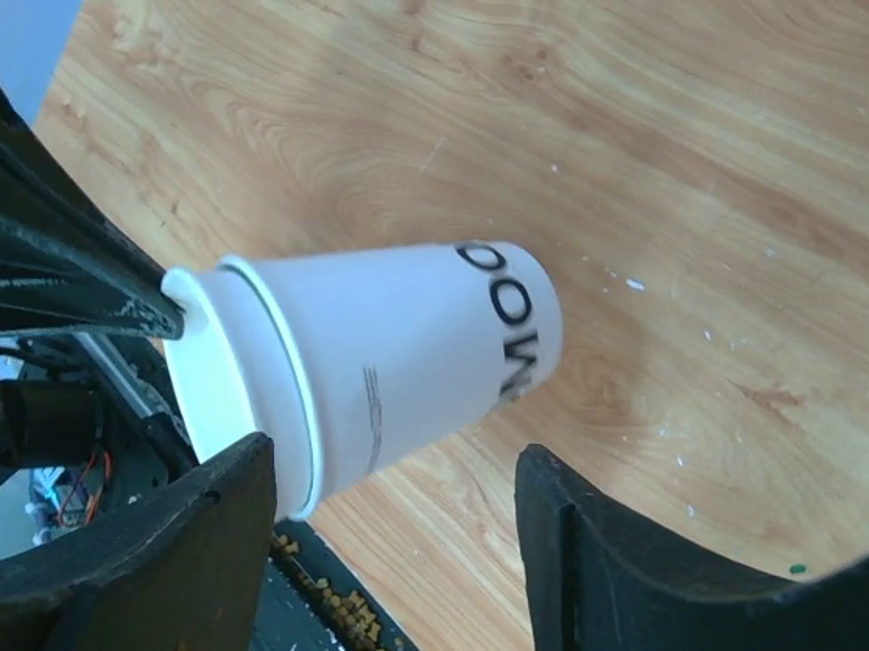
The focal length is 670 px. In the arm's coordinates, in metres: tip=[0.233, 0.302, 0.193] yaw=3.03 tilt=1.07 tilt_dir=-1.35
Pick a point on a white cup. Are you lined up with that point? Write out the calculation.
White cup: at (415, 330)
Spot straight below the gripper: (613, 444)
Error right in the image: about -0.030 m
Error up in the image: about 0.037 m
Image right, in the arm's axes = (cos(yaw), sin(yaw)) = (cos(3.03), sin(3.03)) = (-0.994, 0.111)
Image up, in the arm's axes = (-sin(yaw), cos(yaw)) = (-0.111, -0.994)
Move = error right * image right + error up * image up = -0.030 * (-0.994, 0.111) + 0.037 * (-0.111, -0.994) = (0.026, -0.040) m
New position = tip + move = (0.233, 0.302) + (0.026, -0.040) = (0.259, 0.262) m
Length of the move = sqrt(0.026^2 + (-0.040)^2) = 0.048 m
Lined up (within 0.02 m)? 0.048 >= 0.02, so no
